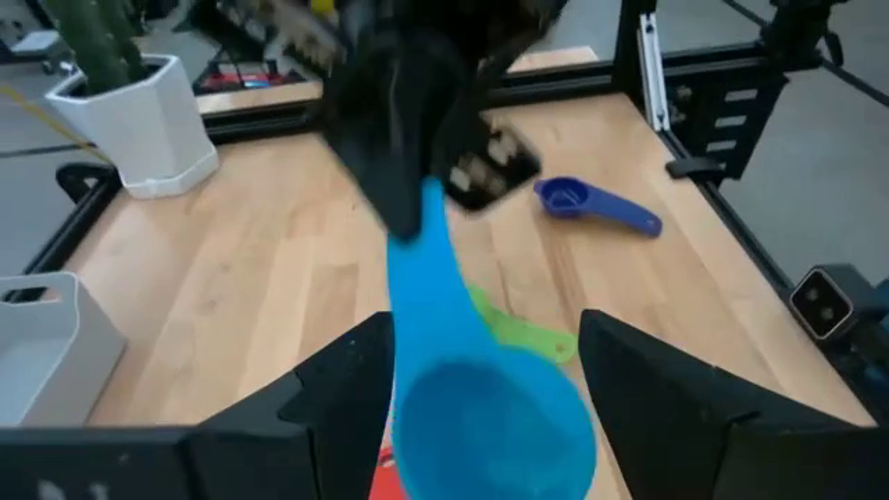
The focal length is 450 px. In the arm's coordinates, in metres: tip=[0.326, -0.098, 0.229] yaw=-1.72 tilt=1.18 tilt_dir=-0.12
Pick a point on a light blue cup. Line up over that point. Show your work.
Light blue cup: pixel (485, 415)
Where the gripper would land: (492, 445)
Offset right in the image ≈ -0.002 m
Offset up in the image ≈ 0.008 m
Image right, in the arm's axes = (cos(yaw), sin(yaw)) = (cos(-1.72), sin(-1.72)) = (-0.149, -0.989)
Image up, in the arm's axes = (-sin(yaw), cos(yaw)) = (0.989, -0.149)
Move = offset right * image right + offset up * image up = -0.002 * (-0.149, -0.989) + 0.008 * (0.989, -0.149) = (0.008, 0.001) m
Goal = tip + move = (0.326, -0.098) + (0.008, 0.001) = (0.334, -0.097) m
Length of the move = sqrt(0.008^2 + 0.001^2) = 0.008 m
Lined up before the move (within 0.02 m)? 0.008 < 0.02, so yes
